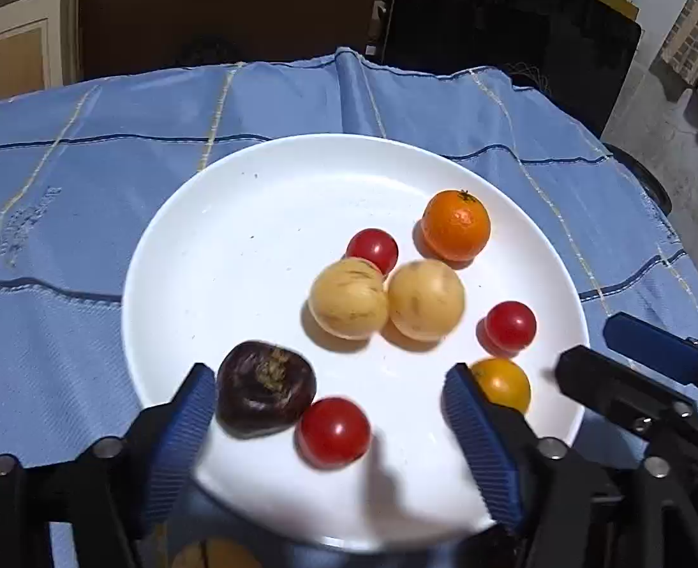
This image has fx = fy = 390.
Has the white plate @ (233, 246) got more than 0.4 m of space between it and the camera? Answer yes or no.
no

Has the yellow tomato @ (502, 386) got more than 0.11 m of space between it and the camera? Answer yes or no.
yes

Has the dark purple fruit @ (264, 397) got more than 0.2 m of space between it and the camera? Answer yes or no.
no

